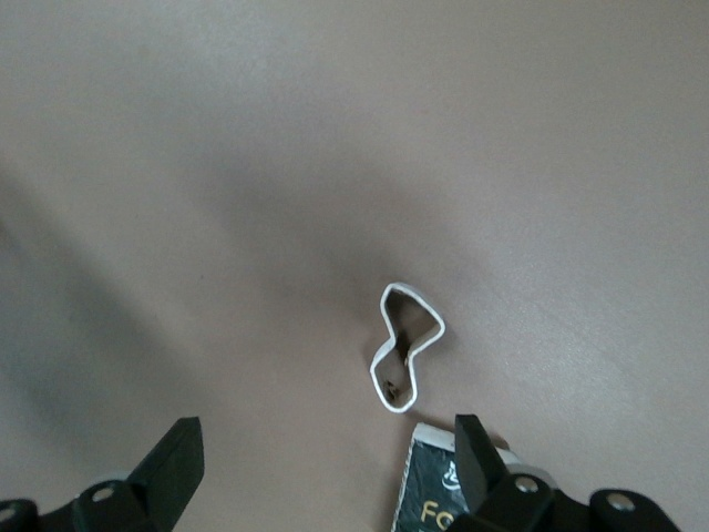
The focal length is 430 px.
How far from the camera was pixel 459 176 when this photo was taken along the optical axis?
223mm

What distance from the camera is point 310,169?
0.766 feet

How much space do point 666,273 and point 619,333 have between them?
0.037 m

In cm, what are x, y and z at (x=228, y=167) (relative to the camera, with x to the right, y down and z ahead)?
(-7.2, -5.6, 24.0)

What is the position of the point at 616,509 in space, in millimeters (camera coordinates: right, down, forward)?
(56, 53, 92)

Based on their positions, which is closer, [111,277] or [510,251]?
[510,251]

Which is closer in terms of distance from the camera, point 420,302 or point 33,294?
point 420,302

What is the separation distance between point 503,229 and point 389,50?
0.112 meters

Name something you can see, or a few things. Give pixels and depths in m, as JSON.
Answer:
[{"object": "black packet", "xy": [432, 499], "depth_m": 0.207}]

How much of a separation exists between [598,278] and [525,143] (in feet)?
0.256

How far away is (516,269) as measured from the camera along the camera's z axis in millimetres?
221

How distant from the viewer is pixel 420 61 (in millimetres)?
223

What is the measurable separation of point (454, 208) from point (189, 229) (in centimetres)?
14.8

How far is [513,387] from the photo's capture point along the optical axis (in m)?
0.224

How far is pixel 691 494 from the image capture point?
0.215m

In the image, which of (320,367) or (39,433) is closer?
(320,367)

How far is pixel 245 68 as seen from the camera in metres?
0.236

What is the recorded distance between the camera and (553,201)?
0.217 metres
